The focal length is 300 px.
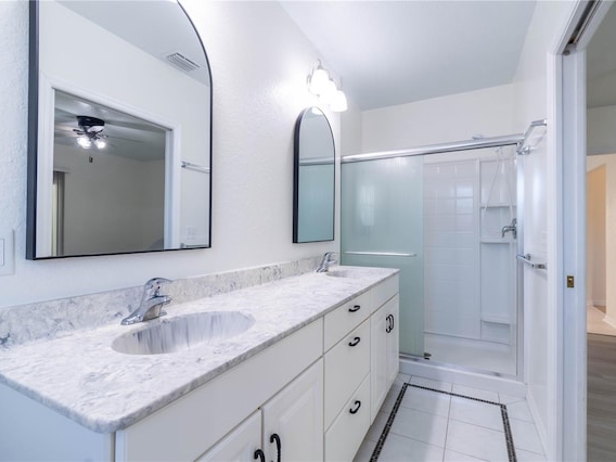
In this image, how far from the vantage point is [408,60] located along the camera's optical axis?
2321mm

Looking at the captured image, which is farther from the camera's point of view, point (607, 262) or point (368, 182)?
point (607, 262)

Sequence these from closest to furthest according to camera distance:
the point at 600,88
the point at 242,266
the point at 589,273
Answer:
the point at 242,266
the point at 600,88
the point at 589,273

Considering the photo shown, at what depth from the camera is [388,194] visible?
2401mm

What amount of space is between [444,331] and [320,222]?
5.80 feet

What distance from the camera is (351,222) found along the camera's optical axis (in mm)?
2579

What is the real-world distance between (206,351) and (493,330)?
2.87 m

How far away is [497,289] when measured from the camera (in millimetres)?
2698

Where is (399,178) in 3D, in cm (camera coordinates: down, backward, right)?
(-42, -235, 73)

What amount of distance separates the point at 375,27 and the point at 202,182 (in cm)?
160

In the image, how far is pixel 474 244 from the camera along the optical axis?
2.78 m

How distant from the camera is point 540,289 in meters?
1.57

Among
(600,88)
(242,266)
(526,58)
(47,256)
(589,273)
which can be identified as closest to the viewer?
(47,256)

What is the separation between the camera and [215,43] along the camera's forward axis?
1.38 meters

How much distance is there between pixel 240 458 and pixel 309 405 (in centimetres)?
34

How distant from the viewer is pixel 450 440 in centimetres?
156

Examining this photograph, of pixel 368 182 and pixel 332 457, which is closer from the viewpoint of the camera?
pixel 332 457

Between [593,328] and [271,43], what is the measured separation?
169 inches

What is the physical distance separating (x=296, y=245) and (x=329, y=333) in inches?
36.4

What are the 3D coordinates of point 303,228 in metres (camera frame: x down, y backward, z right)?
(-0.02, -2.02, -0.03)

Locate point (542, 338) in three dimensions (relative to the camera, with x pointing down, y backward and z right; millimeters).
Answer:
(560, -1510, 1220)

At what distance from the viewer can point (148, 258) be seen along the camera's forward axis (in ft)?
3.63

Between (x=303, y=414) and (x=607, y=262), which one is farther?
(x=607, y=262)
